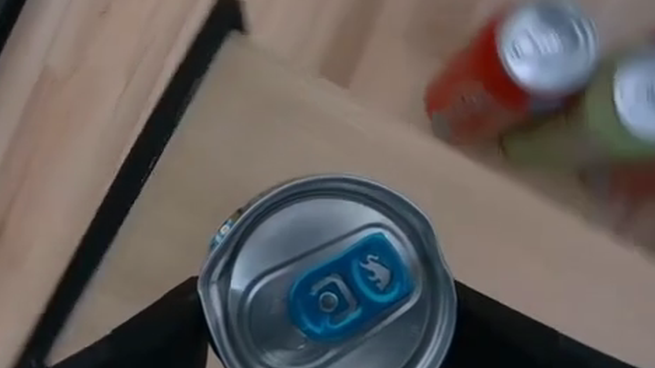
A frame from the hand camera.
1. What is the remaining forward travel for the fingers to reach the can seen at (641, 112), in millimeters? Number only.
149
2. Is the fingertip distance to the canned beverage seen at (326, 288) shorter than 40 mm? Reply YES or NO.
YES
3. My hand camera: how far up or down to the can seen at (641, 112) from my aim, in millimeters?
29 up
4. Could you tell me how far to the left or right the can seen at (641, 112) is from the fingers, in millimeters?
183 to the right
